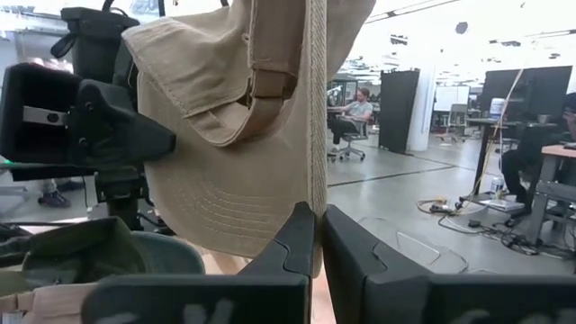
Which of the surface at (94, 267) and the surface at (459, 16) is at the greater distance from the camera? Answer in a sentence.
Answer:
The surface at (459, 16), it's more distant.
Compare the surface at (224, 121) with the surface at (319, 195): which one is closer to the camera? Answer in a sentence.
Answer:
The surface at (319, 195) is closer to the camera.
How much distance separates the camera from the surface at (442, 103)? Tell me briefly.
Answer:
211.6in or so.
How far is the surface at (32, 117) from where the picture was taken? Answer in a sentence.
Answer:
That's 7.3in.
